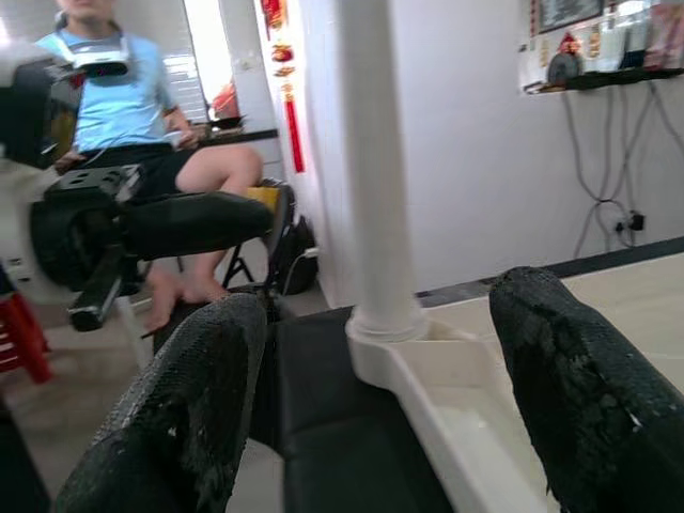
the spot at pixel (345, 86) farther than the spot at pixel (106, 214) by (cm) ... 7.3
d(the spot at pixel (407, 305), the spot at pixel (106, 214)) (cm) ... 19.8
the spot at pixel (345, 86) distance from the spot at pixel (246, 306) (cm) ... 22.5
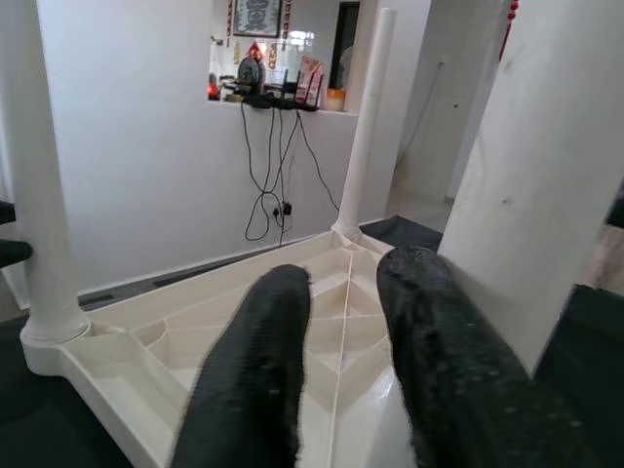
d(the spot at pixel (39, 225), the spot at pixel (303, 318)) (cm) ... 35.8
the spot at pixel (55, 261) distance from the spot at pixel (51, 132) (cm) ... 11.6
